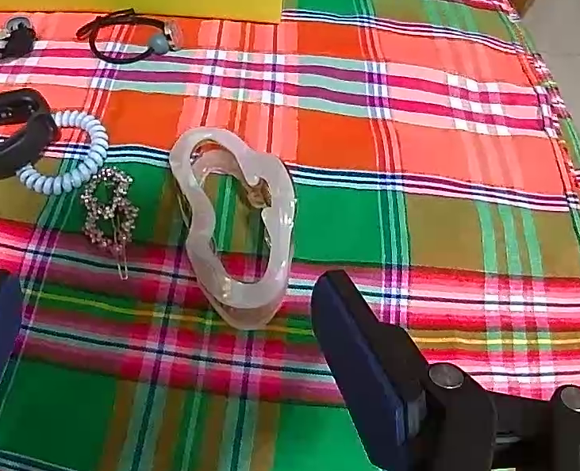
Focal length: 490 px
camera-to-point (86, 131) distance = 9.7 inches
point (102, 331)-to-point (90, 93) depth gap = 2.4 inches
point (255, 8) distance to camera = 11.7 inches
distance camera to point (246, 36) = 11.8 inches
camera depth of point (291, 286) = 8.6 inches
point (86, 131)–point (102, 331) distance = 4.5 inches
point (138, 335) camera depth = 7.8 inches
